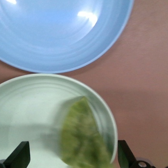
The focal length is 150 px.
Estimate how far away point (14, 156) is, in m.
0.12
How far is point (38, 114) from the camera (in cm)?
21.2
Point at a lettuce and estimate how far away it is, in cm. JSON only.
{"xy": [82, 143], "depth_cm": 20.4}
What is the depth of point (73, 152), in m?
0.20
